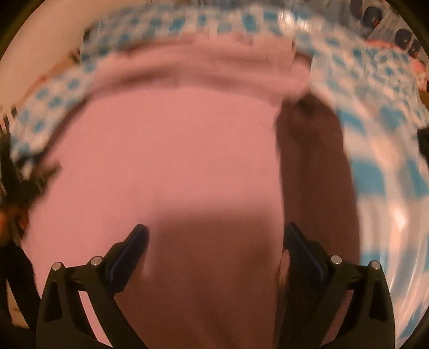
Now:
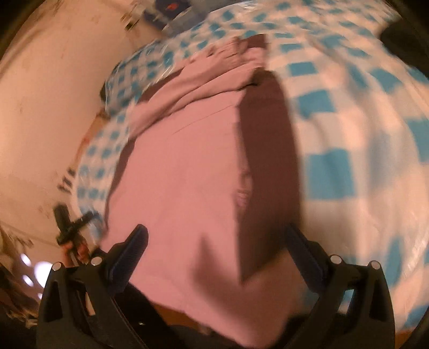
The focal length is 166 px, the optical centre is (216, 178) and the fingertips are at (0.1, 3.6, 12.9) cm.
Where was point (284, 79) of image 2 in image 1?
[338, 119]
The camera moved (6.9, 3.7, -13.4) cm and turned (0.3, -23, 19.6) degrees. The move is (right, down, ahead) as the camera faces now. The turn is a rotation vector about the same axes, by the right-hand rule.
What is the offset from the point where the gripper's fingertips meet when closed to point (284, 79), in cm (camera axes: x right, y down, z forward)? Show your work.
In image 1: (338, 119)
Lens distortion: too large to triangulate
Depth ≈ 23.3 cm
Right of the camera ≈ 12.0 cm
Down from the camera ≈ -17.4 cm
Offset = (right, down, depth) - fingertips = (12.0, -17.4, 23.3) - (0.1, 3.6, 12.9) = (11.9, -21.0, 10.4) cm
If I closed now, would that point be between the fingertips? no
